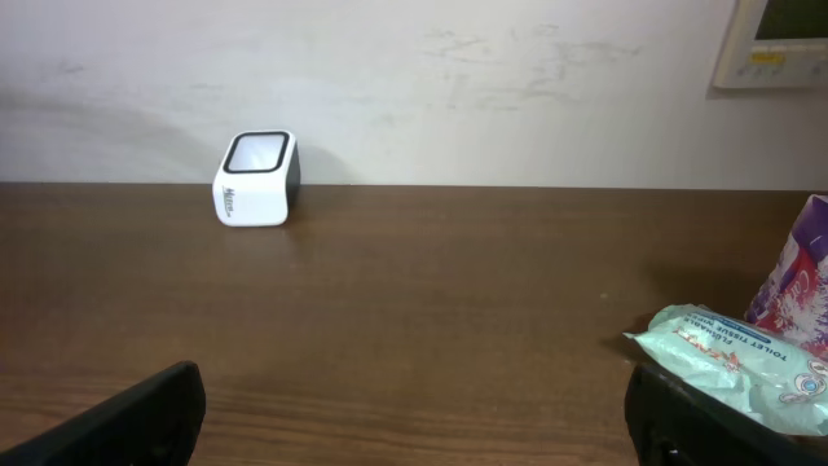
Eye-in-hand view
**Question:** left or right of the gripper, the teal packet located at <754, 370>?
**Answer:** right

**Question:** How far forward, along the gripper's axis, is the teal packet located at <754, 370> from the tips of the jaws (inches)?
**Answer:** 5.6 inches

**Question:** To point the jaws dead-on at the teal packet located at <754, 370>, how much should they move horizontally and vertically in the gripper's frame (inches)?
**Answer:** 8.9 inches right, then 5.0 inches down

